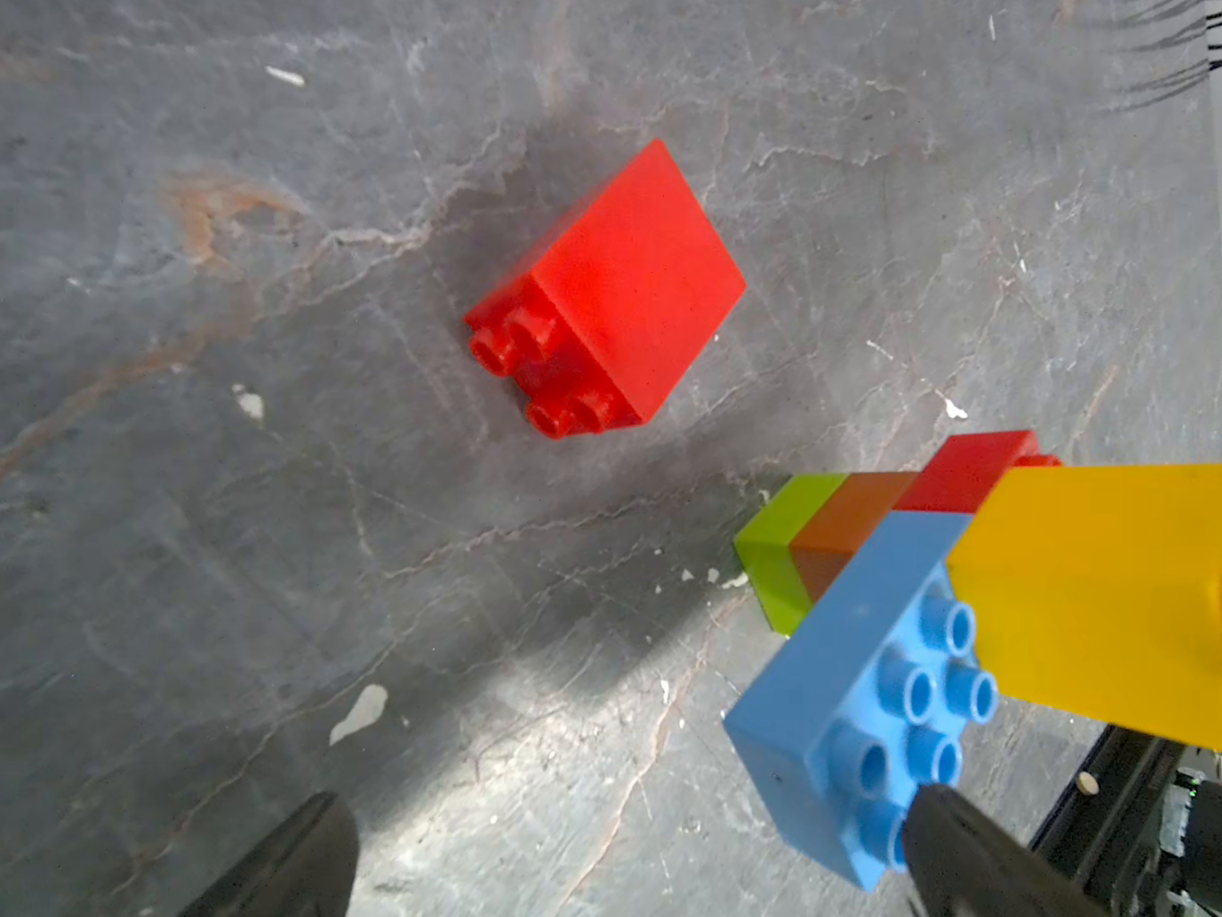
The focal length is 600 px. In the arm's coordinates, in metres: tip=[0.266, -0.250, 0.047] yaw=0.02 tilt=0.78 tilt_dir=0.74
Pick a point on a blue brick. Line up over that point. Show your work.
Blue brick: pixel (859, 708)
Going straight down, the gripper lands at: (513, 745)
Offset right in the image ≈ 0.035 m
Offset up in the image ≈ 0.015 m
Image right, in the arm's axes = (cos(yaw), sin(yaw)) = (cos(0.02), sin(0.02)) = (1.000, 0.020)
Image up, in the arm's axes = (-sin(yaw), cos(yaw)) = (-0.020, 1.000)
Move = offset right × image right + offset up × image up = 0.035 × (1.000, 0.020) + 0.015 × (-0.020, 1.000) = (0.035, 0.016) m
New position = tip + move = (0.266, -0.250) + (0.035, 0.016) = (0.301, -0.234) m
Distance to move = √(0.035² + 0.016²) = 0.038 m
Lined up before moving (within 0.02 m)? 0.038 ≥ 0.02, so no
